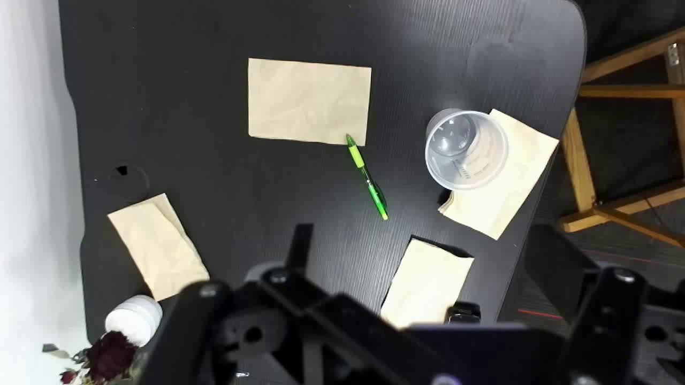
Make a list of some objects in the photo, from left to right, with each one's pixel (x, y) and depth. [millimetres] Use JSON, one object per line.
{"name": "dark red flower", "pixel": [112, 355], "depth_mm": 590}
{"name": "brown paper napkin", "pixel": [155, 238], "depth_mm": 631}
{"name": "brown paper napkin", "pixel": [292, 100], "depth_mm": 545}
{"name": "green pen", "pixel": [377, 195], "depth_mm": 579}
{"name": "brown paper napkin", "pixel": [428, 279], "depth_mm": 628}
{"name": "clear plastic cup", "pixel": [465, 149], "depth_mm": 559}
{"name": "brown paper napkin", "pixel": [488, 209], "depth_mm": 574}
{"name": "wooden folding chair", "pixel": [591, 213], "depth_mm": 1542}

